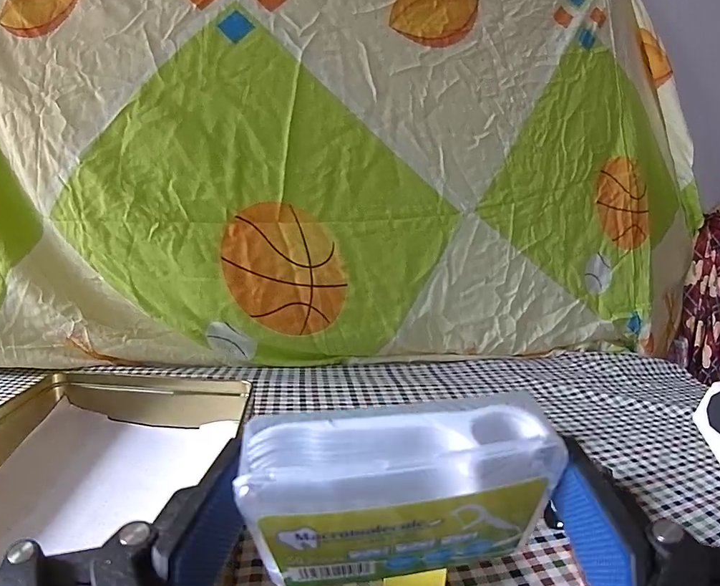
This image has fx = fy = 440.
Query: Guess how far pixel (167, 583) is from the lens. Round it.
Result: Pixel (167, 583) sits about 6 centimetres away.
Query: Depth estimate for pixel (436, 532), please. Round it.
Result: 9 centimetres or so.
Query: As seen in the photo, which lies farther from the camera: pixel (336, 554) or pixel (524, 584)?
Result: Probably pixel (524, 584).
